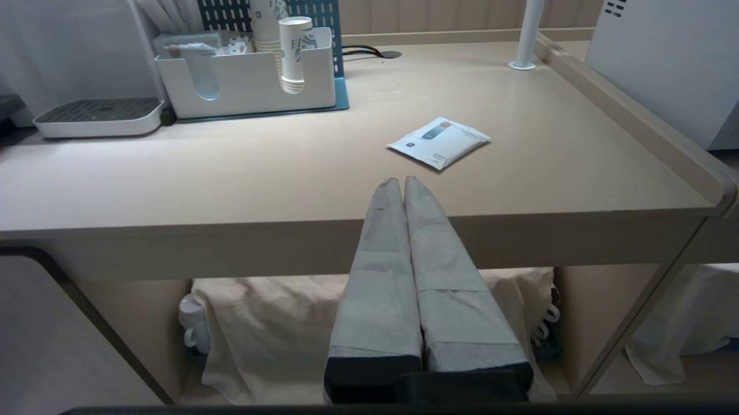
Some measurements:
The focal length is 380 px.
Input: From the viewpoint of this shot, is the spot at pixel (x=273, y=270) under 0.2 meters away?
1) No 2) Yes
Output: 1) No
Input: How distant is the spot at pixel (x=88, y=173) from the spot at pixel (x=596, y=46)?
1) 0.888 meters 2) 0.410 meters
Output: 1) 0.888 meters
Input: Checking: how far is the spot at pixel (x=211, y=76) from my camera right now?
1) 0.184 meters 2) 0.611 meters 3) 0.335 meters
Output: 2) 0.611 meters
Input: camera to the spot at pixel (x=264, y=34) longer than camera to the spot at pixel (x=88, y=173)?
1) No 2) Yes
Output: 2) Yes
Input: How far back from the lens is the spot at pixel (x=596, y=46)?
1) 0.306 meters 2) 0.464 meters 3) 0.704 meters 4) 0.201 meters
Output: 3) 0.704 meters
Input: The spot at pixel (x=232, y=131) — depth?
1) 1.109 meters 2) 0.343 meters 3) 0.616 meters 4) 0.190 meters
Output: 3) 0.616 meters
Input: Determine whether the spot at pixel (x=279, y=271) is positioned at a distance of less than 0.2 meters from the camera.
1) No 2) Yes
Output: 1) No
